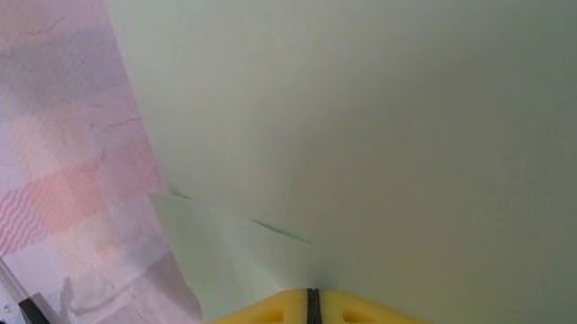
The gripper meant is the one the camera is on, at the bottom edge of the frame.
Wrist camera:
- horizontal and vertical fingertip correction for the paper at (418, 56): right by 1.2 cm and up by 5.5 cm
